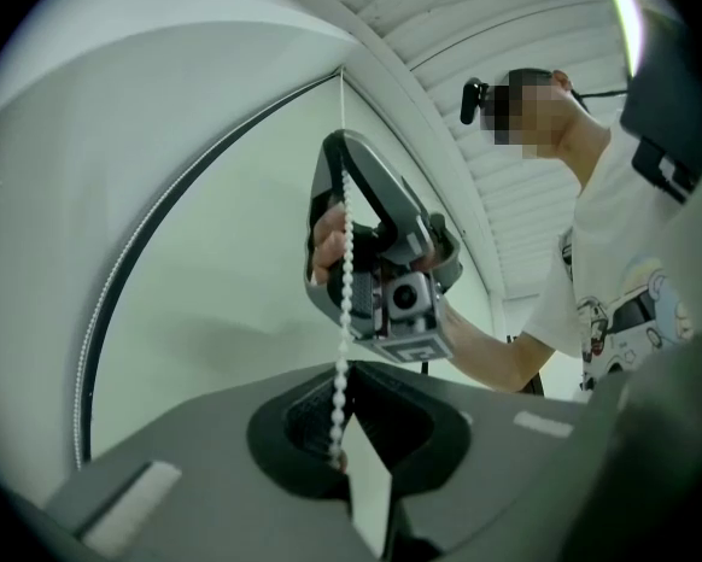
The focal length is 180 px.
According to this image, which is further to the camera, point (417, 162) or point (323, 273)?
point (417, 162)

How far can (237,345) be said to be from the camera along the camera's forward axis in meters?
0.203

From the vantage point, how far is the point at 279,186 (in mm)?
294

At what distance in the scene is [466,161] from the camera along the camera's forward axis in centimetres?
118.6

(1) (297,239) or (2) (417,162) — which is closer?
(1) (297,239)

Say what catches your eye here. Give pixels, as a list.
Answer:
- bead chain [345, 269]

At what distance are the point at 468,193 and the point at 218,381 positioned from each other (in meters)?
1.677

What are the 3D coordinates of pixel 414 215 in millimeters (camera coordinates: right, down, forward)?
(47, -49, 127)

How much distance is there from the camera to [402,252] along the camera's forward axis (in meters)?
0.146

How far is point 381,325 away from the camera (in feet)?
0.432

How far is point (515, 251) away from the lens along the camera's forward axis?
1.903m

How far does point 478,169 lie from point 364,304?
181.6 cm

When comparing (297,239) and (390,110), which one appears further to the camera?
(390,110)

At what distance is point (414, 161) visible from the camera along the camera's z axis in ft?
3.381

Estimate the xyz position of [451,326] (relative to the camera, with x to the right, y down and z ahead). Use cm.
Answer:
(12.2, 5.6, 20.1)

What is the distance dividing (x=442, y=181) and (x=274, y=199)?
1260 millimetres

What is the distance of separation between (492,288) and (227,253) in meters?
3.215

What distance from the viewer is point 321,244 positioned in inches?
4.55
